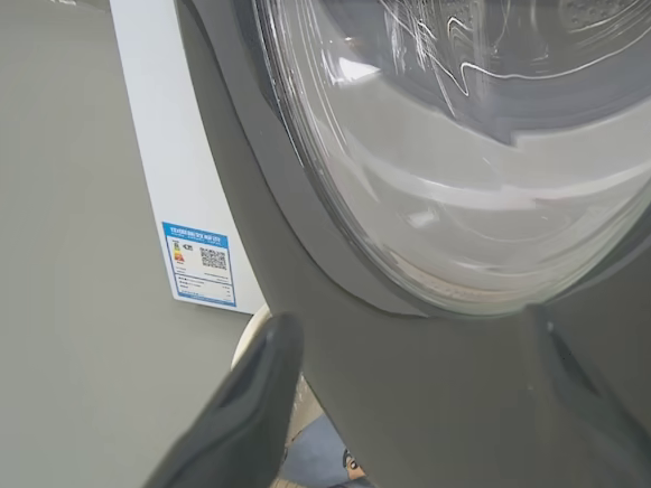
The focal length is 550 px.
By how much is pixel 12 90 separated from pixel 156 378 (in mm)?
590

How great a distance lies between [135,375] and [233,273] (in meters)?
0.134

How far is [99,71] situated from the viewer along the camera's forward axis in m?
0.986

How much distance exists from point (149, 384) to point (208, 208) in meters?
0.186

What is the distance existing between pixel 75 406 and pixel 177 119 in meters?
0.284

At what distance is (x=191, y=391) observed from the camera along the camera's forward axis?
22.40 inches

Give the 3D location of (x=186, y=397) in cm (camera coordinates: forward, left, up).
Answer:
(56.3, 12.7, -14.6)

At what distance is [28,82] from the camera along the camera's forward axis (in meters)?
0.943

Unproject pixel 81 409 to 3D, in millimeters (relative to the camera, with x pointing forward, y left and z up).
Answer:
(554, 216, -150)

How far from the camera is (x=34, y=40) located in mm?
1043

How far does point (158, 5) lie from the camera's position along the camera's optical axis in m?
0.407

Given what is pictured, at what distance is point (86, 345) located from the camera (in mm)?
602

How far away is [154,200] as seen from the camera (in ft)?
1.740

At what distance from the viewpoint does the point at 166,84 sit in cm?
44.7

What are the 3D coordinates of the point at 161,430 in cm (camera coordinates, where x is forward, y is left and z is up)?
(53.8, 14.3, -16.8)

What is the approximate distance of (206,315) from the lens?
63.6cm
